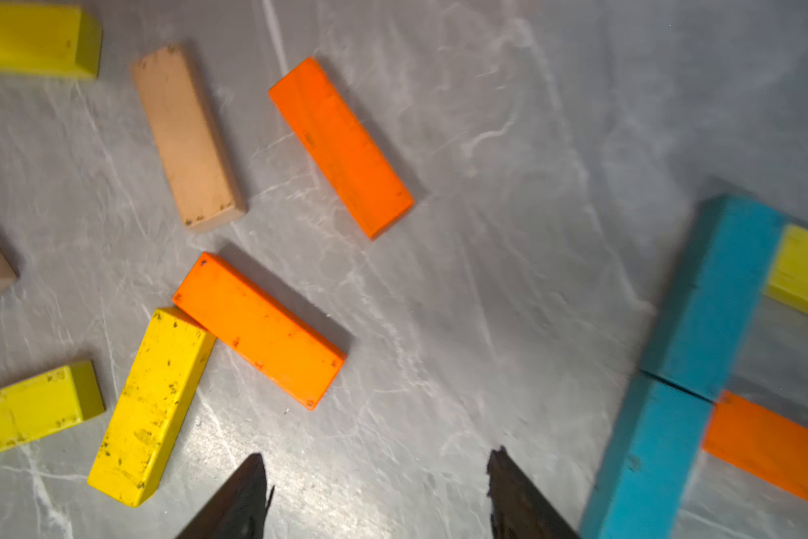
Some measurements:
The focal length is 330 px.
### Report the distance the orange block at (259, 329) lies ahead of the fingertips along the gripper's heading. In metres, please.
~0.076 m.

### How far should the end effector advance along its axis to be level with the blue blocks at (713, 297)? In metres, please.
~0.075 m.

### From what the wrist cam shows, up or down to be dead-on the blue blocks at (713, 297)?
Up.

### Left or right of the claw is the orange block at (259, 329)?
Left.

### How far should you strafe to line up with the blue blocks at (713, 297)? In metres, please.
Right by 0.157 m.

